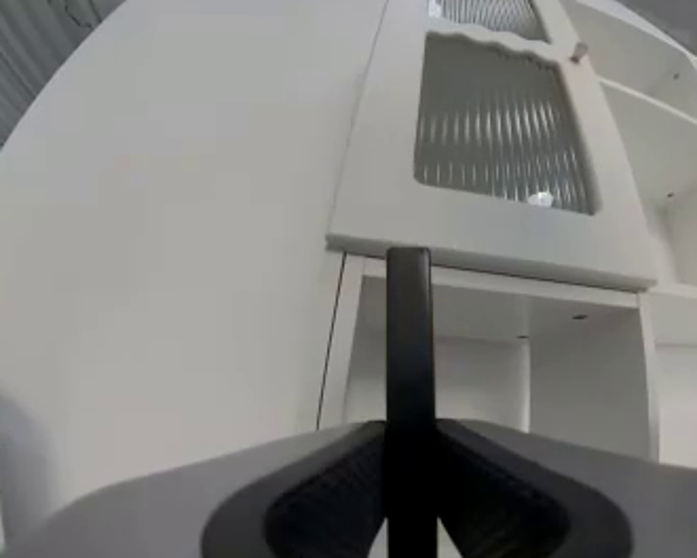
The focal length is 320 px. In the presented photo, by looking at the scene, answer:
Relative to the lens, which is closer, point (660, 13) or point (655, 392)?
point (655, 392)

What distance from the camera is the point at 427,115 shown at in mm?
273

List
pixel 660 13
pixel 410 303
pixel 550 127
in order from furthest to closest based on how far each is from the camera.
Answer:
pixel 660 13
pixel 550 127
pixel 410 303

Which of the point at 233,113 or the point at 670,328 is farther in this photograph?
the point at 233,113

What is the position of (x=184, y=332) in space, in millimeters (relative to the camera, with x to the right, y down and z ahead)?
(-248, 81, 469)

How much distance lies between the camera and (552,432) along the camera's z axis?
31.7 cm

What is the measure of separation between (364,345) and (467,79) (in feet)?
1.198

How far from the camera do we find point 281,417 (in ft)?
1.389

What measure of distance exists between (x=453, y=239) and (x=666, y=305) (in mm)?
271

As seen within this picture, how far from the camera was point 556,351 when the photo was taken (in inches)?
13.22

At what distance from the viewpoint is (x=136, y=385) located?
44.9 cm

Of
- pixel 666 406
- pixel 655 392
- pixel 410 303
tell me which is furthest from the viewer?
pixel 666 406

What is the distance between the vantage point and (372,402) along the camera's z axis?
0.427 metres

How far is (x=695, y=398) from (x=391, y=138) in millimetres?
726

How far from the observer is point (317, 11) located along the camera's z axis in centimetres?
74.6

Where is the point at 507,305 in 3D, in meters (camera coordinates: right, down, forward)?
(0.141, 0.025, 0.258)

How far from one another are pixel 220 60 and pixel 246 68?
0.296ft

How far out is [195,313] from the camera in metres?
0.478

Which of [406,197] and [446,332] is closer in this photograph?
[406,197]

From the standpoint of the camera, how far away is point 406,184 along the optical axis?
0.794 ft

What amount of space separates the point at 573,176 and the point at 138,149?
2.510 feet

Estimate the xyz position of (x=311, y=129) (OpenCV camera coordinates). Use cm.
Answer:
(-7.8, -28.4, 58.3)

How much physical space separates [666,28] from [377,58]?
5680 millimetres
